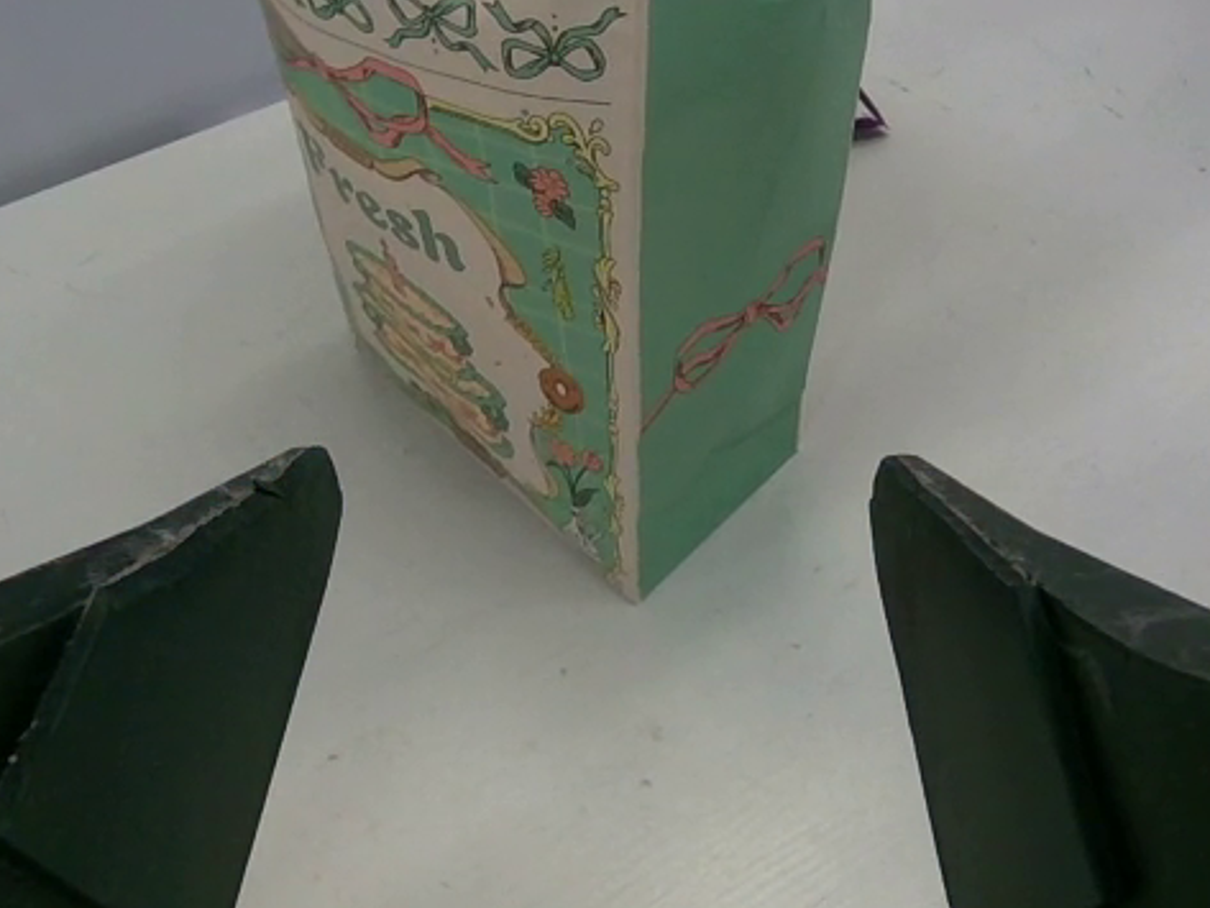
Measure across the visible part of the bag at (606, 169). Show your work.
Real size ≈ 19.4 cm
Endpoints: (304, 159), (843, 177)
Size in the image = √((843 - 304)² + (177 - 159)²) = 539 px
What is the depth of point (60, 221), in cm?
60.7
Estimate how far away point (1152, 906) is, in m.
0.072
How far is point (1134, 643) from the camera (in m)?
0.076
